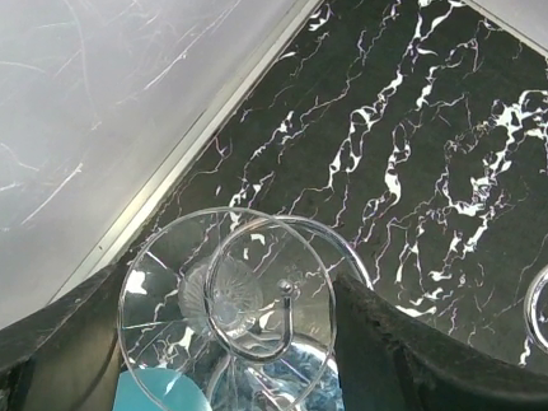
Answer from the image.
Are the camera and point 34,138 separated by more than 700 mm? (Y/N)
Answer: N.
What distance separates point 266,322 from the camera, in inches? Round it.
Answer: Point 266,322 sits about 6 in away.
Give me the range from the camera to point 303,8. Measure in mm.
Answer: Roughly 557 mm from the viewpoint.
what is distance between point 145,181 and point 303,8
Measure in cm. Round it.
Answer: ~26 cm
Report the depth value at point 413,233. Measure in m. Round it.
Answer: Its depth is about 0.52 m.
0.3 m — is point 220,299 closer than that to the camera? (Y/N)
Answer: Y.
